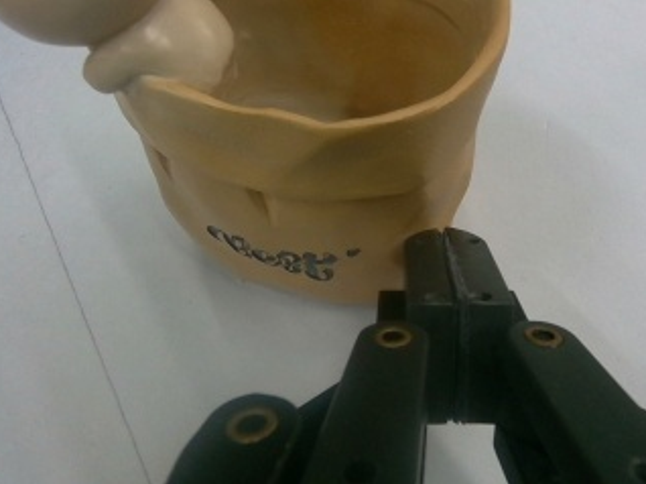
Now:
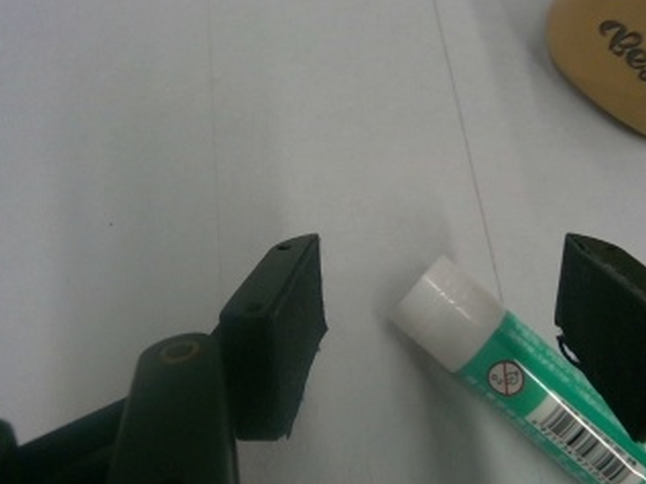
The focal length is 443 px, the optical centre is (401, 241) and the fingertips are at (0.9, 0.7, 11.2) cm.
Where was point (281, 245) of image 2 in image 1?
out of view
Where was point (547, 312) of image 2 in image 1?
out of view
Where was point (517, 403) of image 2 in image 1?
out of view
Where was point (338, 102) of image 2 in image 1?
out of view
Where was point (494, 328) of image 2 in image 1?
out of view
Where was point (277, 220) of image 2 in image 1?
out of view
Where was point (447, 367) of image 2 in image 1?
out of view
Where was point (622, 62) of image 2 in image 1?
[258, 262]
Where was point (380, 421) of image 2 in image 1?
out of view
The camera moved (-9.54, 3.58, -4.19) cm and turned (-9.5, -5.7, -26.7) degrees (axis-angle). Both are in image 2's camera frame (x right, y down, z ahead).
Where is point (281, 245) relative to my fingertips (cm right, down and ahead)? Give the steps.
In image 1: out of view, so can't triangulate
Depth by eye ≈ 9.7 cm
Right of the camera = (x − centre x) × depth ÷ focal length = (281 − 401) × 9.7 ÷ 443 = -2.6 cm
Down from the camera = (y − centre y) × depth ÷ focal length = (245 − 241) × 9.7 ÷ 443 = 0.1 cm
Offset = (right, down, depth) − fingertips = (-2.6, 0.1, 9.7) − (0.9, 0.7, 11.2) = (-3.5, -0.6, -1.5) cm
Would the fingertips close on that exact spot? maybe
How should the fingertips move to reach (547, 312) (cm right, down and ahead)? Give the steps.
In image 1: out of view, so can't triangulate
Depth by eye ≈ 15.2 cm
Right of the camera = (x − centre x) × depth ÷ focal length = (547 − 401) × 15.2 ÷ 443 = 5.0 cm
Down from the camera = (y − centre y) × depth ÷ focal length = (312 − 241) × 15.2 ÷ 443 = 2.4 cm
Offset = (right, down, depth) − fingertips = (5.0, 2.4, 15.2) − (0.9, 0.7, 11.2) = (4.1, 1.7, 4.0) cm
Would the fingertips close on that exact spot? no
